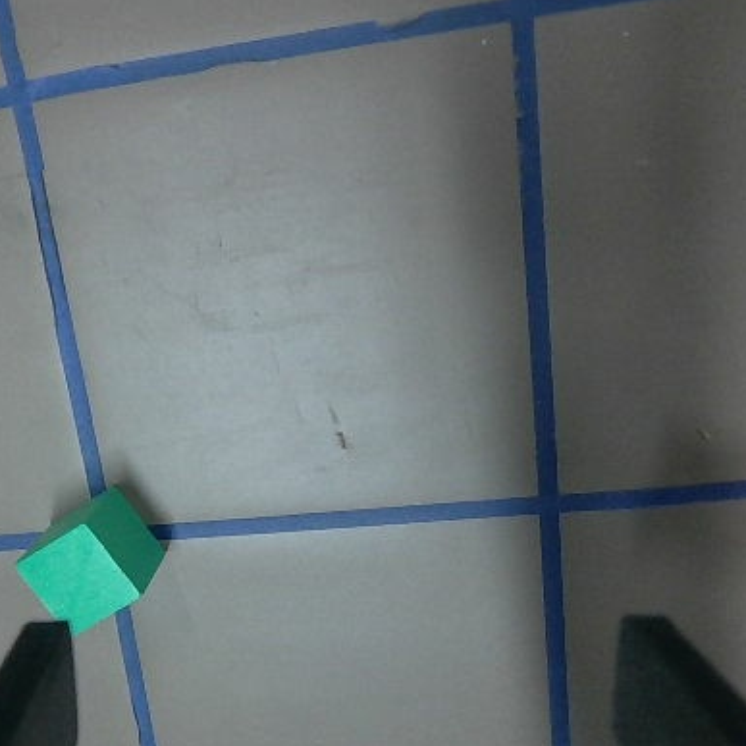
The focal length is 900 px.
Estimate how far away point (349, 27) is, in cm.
40.9
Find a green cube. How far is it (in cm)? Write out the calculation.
Position in the image: (95, 561)
Endpoints: (42, 603), (144, 523)
Apparent size = √((144 − 42)² + (603 − 523)²) = 130 px
Real size ≈ 6.7 cm
Distance = focal length × real size ÷ apparent size = 900 × 6.7 ÷ 130 = 46.4 cm
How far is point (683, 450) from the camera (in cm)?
44.4
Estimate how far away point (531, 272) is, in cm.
42.9
